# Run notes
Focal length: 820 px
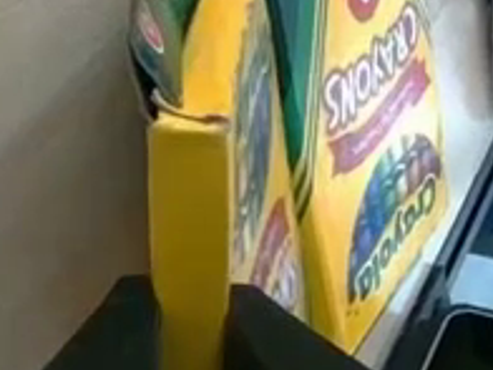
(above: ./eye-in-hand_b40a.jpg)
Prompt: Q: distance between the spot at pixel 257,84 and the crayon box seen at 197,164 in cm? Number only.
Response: 4.6

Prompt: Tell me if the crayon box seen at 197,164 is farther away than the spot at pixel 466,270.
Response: No

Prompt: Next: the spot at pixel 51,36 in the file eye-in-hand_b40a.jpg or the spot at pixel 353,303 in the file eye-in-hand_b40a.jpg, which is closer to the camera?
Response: spot at pixel 51,36 in the file eye-in-hand_b40a.jpg

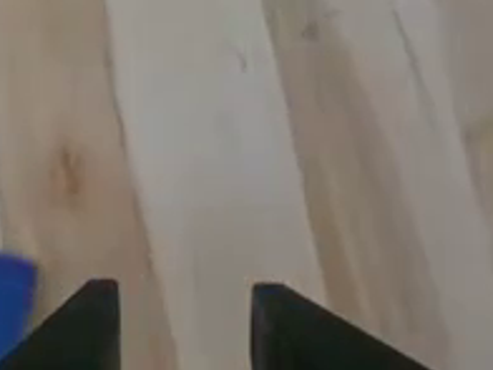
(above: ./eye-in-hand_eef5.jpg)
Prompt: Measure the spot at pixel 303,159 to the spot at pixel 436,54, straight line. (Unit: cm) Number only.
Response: 4.8

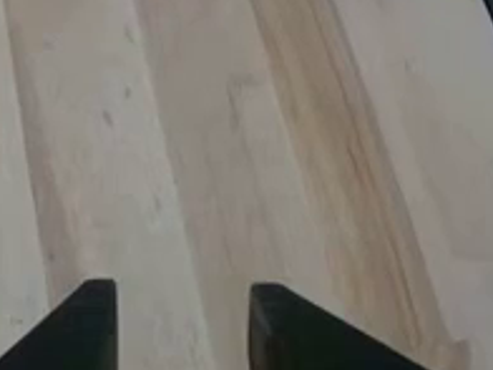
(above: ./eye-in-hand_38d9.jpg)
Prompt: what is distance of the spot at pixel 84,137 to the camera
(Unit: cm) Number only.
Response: 25.9

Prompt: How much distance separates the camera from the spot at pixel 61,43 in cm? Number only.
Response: 27.1

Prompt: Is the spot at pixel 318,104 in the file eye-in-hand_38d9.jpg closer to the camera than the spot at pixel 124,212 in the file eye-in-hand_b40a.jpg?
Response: No

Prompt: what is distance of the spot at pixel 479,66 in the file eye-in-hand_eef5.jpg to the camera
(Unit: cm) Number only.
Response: 24.0

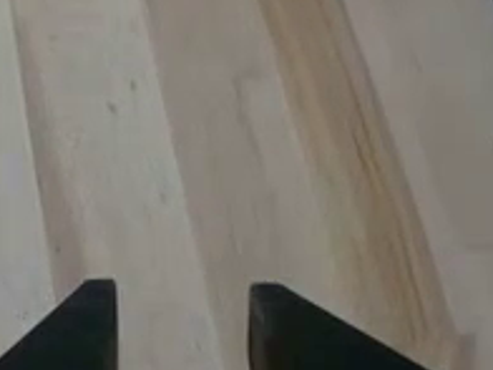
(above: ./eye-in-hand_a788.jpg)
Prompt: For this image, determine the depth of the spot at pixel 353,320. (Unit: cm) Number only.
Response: 26.0

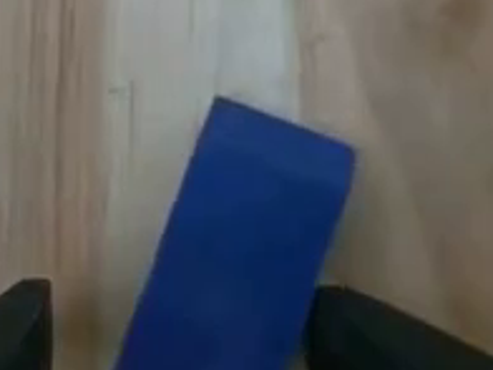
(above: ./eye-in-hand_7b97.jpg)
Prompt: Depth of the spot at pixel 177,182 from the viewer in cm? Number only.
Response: 9.2

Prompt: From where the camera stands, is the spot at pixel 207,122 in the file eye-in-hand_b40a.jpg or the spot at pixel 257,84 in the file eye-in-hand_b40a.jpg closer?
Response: spot at pixel 207,122 in the file eye-in-hand_b40a.jpg

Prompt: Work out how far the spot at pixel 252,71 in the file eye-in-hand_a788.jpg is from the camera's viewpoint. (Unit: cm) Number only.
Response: 28.6

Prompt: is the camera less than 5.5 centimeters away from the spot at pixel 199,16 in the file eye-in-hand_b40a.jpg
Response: No

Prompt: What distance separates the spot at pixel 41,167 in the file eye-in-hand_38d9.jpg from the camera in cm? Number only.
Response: 25.0

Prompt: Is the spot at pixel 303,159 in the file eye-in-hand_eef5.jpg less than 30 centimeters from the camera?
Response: Yes

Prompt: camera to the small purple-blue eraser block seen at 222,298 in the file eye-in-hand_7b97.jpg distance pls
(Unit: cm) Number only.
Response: 9.0

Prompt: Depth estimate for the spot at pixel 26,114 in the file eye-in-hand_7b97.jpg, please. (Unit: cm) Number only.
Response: 9.1

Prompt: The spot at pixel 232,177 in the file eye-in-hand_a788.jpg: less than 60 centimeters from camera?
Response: Yes

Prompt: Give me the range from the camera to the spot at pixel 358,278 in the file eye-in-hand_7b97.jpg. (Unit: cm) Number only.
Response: 9.4

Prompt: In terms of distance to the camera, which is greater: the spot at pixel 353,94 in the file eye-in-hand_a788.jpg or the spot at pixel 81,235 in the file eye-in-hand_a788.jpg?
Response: spot at pixel 353,94 in the file eye-in-hand_a788.jpg

